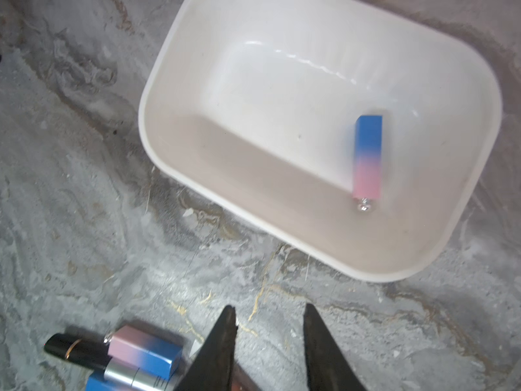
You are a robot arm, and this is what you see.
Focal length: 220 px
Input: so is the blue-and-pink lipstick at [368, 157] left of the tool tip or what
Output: no
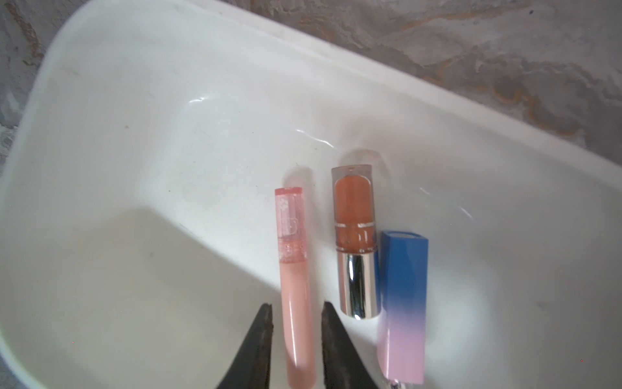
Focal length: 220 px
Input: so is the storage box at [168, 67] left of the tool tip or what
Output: yes
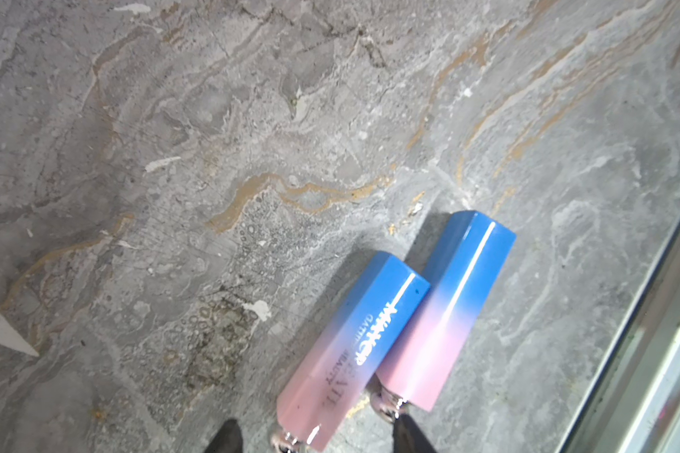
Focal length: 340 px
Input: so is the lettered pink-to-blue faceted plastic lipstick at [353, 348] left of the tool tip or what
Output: no
